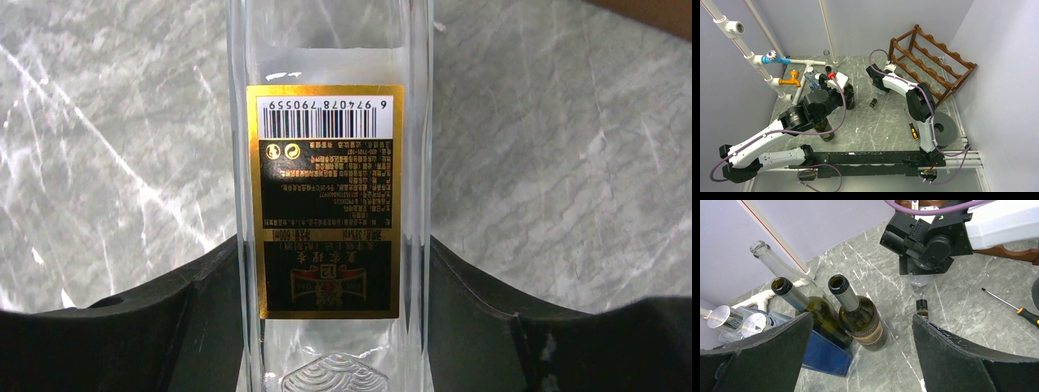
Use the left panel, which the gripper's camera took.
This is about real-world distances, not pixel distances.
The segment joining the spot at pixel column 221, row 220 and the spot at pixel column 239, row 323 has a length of 4 in.
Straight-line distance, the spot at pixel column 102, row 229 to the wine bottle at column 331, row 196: 6 in.
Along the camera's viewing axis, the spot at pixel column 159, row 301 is 3 in out.
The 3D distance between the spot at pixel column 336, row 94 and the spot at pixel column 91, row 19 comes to 7 in.
